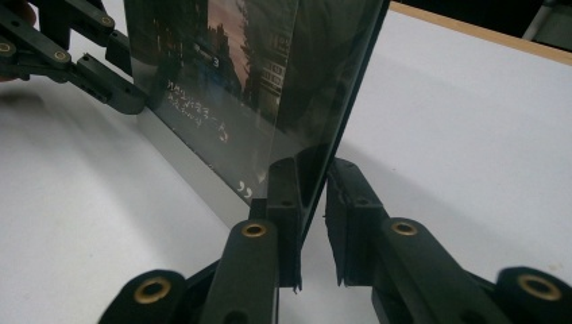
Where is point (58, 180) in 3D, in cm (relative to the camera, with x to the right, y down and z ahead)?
(-14.2, 1.2, 18.2)

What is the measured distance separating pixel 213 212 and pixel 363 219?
0.11 metres

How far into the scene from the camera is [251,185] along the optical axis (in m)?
0.12

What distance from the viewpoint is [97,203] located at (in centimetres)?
17.1

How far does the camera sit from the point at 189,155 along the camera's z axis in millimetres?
169

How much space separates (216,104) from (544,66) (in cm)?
34.0

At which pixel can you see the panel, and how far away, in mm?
[236, 87], 102 mm

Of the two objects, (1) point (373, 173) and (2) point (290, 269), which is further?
(1) point (373, 173)

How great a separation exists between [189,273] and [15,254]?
9.2cm

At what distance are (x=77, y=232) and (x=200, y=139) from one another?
3.33 inches

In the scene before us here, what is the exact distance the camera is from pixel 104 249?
0.498 feet

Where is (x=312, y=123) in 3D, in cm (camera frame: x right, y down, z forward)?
(0.8, -1.1, 8.4)

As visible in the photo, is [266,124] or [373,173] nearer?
[266,124]

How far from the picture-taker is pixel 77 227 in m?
0.16

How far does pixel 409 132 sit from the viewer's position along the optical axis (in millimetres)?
219

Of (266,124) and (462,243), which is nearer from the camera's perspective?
(266,124)

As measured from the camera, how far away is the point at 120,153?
0.20 m

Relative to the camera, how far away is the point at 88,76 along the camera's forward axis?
17.4 centimetres
